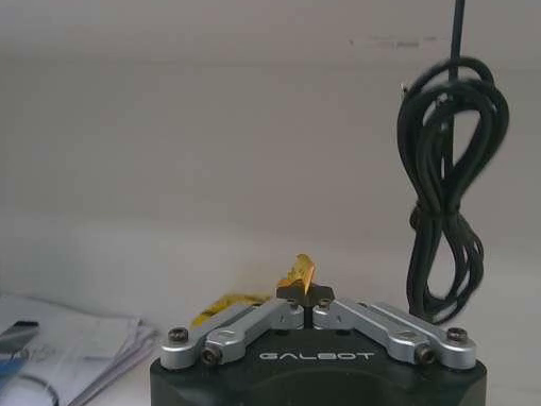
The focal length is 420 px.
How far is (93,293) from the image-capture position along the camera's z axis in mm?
533

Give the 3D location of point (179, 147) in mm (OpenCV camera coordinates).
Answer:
(-104, -64, 477)

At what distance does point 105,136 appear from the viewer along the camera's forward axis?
0.495 meters

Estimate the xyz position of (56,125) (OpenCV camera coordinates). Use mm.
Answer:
(-259, -94, 507)

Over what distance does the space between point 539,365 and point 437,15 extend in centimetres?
38.8

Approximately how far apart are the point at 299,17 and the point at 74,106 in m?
0.350

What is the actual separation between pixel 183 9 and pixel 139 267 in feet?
1.128

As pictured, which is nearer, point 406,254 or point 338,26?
point 338,26

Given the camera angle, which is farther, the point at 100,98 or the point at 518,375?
the point at 100,98

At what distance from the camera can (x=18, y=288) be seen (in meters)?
0.556

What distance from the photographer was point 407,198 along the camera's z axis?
0.431m

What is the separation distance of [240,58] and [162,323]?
12.91 inches

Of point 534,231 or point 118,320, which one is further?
point 118,320

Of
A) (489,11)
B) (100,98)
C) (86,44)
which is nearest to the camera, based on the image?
(489,11)

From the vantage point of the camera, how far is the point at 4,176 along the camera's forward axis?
534 mm

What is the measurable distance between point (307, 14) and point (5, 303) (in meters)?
0.515

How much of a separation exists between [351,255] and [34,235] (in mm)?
400

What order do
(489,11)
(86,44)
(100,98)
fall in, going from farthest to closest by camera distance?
(100,98)
(86,44)
(489,11)

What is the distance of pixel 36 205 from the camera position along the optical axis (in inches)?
20.88

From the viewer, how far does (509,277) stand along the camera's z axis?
0.420m

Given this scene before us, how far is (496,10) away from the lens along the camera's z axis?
21.5 centimetres

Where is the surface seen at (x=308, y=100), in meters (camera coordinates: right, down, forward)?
(0.040, -0.108, 0.436)

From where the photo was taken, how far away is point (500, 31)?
25.4cm
